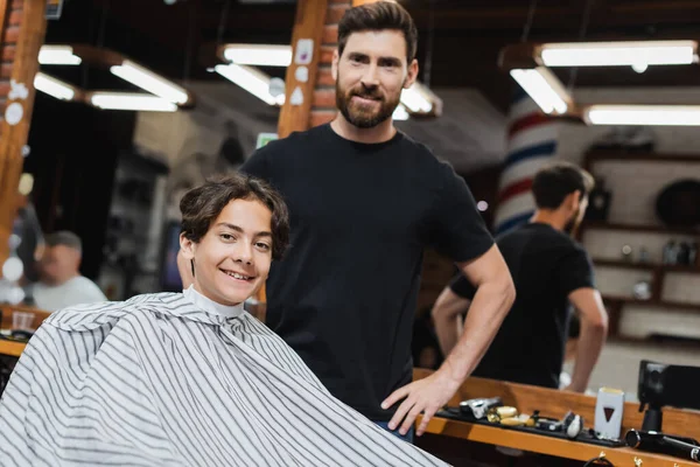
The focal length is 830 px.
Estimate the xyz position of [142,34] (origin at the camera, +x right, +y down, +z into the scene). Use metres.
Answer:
(-1.74, -1.67, 6.95)

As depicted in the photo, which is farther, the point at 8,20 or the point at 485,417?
the point at 8,20

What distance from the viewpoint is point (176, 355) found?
188 cm

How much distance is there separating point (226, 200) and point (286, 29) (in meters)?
5.19

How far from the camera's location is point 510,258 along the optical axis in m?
3.20

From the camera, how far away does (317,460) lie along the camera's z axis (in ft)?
6.04

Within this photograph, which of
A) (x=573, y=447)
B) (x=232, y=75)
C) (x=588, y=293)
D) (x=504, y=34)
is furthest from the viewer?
(x=504, y=34)

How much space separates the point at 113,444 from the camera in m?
1.64

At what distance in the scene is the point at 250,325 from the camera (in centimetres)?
209

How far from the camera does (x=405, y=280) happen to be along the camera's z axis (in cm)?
210

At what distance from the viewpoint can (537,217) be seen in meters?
3.34

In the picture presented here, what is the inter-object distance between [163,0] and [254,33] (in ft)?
2.90

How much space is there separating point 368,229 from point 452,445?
113cm

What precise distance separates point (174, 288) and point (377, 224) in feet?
12.5

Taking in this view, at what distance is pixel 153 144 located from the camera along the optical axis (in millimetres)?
6453

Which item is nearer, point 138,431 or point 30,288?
point 138,431

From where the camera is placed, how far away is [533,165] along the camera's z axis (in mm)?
7195

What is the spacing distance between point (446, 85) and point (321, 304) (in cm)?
618

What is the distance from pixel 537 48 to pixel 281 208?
8.13ft

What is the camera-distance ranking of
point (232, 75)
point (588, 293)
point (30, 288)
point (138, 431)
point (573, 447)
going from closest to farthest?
1. point (138, 431)
2. point (573, 447)
3. point (588, 293)
4. point (30, 288)
5. point (232, 75)

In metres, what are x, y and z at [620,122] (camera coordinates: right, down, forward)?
(1.67, -0.69, 5.13)

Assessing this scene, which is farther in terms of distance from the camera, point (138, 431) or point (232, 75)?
point (232, 75)

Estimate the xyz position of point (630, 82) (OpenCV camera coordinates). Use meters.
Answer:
(2.44, -1.31, 7.21)
